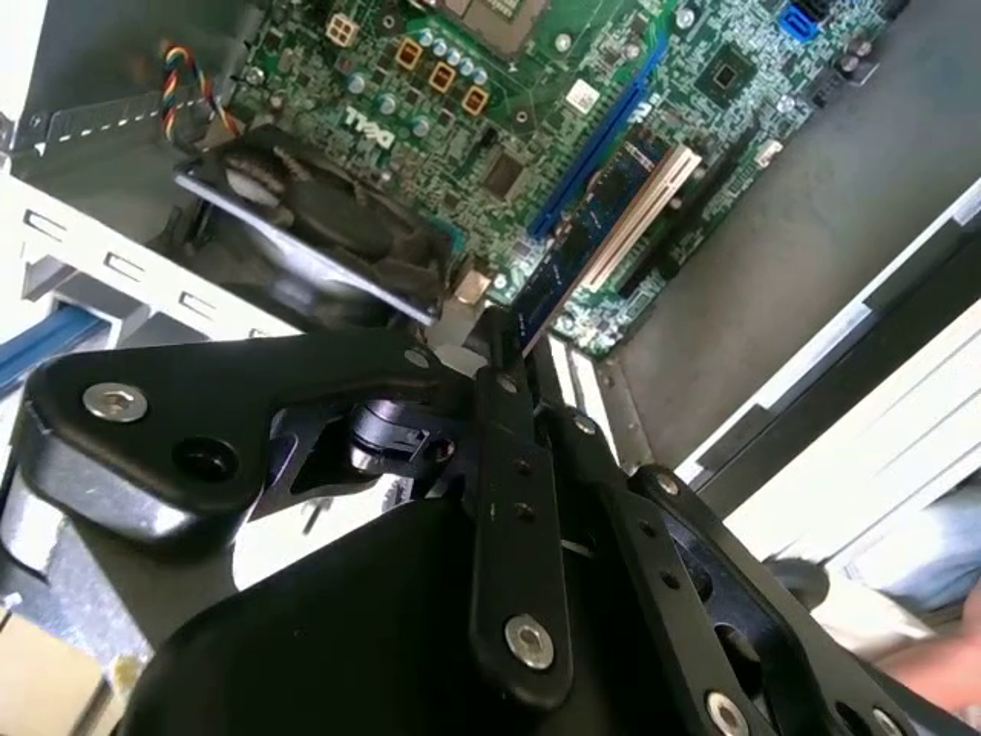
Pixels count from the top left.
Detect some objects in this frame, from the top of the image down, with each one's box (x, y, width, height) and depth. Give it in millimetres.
1. green motherboard: [231, 0, 666, 357], 300 mm
2. multicolored wire cable: [161, 46, 78, 97], 230 mm
3. black cooling fan: [176, 126, 276, 199], 210 mm

